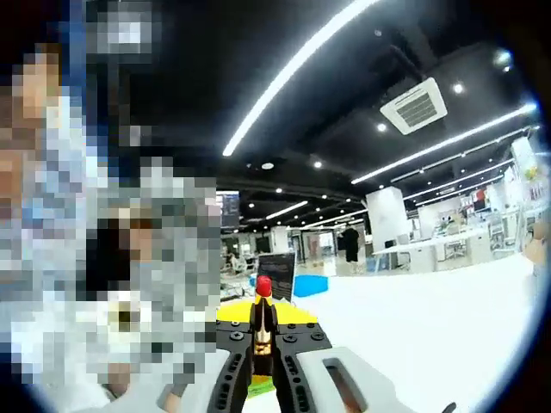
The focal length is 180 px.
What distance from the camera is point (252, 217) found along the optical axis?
416.5 cm

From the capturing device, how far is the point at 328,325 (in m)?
0.436

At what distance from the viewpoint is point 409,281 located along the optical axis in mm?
538

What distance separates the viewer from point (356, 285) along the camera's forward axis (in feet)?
2.394

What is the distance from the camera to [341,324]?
41.8 centimetres

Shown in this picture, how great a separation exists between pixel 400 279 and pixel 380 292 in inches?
6.35

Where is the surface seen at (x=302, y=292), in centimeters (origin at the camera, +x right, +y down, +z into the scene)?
(16.0, 35.1, 76.2)

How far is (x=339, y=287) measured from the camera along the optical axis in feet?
2.531

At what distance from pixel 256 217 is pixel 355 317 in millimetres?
3780

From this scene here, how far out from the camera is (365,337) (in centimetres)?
31.4

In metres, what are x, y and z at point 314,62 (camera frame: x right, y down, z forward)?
(0.451, -1.463, 1.228)

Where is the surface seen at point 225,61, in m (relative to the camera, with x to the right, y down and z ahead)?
(-0.369, -1.380, 1.158)

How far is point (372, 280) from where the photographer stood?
73.3cm

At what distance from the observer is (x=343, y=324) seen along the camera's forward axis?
41.7 centimetres
